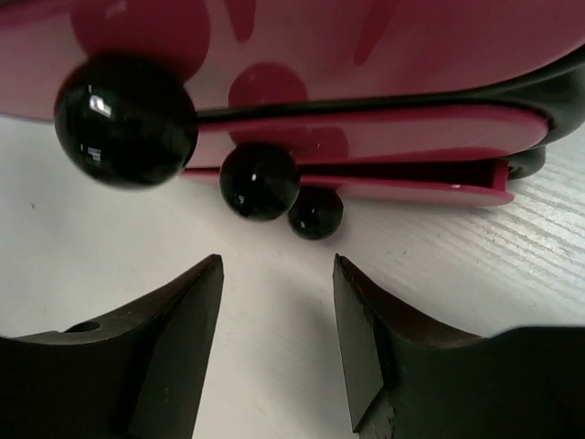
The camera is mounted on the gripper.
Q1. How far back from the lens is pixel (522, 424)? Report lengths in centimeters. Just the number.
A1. 3.5

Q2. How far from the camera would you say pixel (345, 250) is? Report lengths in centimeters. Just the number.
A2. 21.4

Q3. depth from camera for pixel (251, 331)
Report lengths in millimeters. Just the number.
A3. 238

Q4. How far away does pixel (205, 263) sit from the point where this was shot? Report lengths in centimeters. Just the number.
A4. 13.3

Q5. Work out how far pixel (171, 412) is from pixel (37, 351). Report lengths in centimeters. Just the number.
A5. 5.5

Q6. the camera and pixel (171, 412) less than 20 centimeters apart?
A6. Yes.

